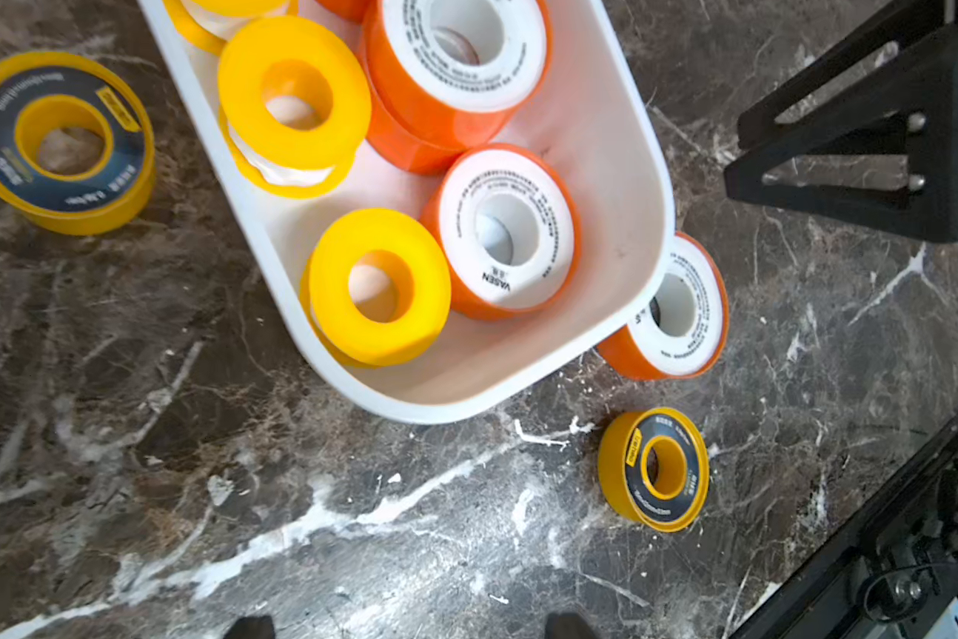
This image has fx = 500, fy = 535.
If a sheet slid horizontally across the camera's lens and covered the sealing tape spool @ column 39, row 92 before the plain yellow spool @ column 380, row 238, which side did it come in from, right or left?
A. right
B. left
B. left
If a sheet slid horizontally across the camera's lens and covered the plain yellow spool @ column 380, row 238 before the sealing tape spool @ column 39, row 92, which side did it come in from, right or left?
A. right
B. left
A. right
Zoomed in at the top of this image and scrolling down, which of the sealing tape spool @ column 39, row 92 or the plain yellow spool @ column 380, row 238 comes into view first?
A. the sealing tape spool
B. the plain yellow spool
A. the sealing tape spool
